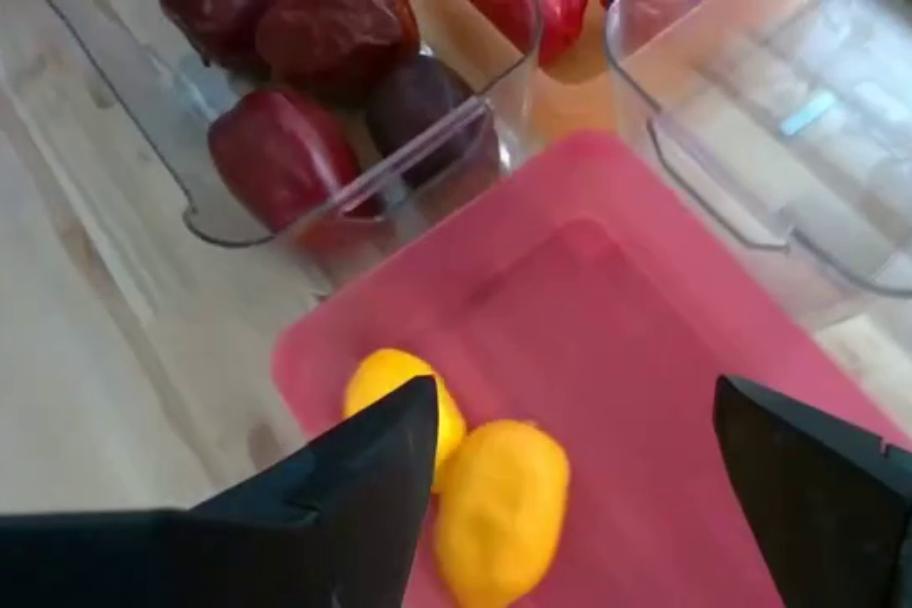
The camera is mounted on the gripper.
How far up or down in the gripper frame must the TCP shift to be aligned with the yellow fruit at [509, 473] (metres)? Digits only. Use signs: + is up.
-0.090

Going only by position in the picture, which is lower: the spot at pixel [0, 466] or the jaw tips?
the spot at pixel [0, 466]

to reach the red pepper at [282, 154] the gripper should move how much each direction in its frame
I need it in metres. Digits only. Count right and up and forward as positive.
-0.133, 0.032, 0.175

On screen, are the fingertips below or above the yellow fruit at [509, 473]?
above

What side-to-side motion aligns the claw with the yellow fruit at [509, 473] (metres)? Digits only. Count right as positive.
-0.023

